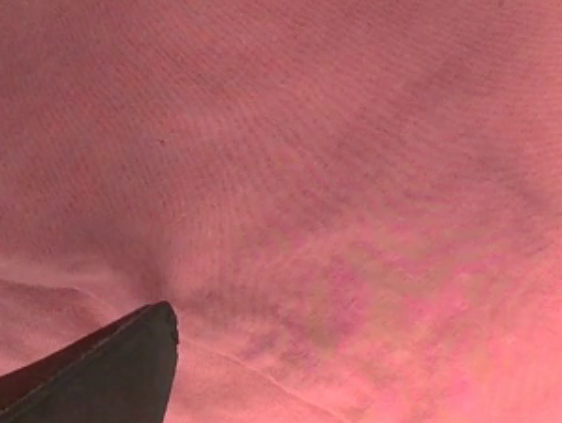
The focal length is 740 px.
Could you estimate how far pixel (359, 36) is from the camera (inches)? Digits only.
5.6

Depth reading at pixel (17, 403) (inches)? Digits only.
3.9

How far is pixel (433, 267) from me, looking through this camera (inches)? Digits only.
6.5

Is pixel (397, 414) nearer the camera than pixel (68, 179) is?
No.

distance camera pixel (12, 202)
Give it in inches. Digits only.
6.1

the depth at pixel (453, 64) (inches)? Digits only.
5.7

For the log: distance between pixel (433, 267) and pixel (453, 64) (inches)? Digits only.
1.8

